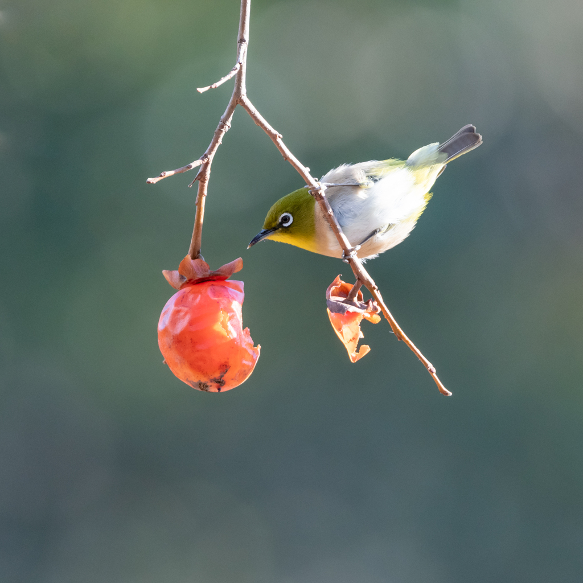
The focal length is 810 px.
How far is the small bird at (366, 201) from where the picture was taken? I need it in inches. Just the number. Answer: 15.1
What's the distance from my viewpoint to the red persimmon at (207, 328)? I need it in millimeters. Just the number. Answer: 276
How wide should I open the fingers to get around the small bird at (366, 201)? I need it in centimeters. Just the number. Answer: 4.4
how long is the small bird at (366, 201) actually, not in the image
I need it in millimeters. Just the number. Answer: 121
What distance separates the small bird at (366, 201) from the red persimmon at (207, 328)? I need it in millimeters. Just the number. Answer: 136
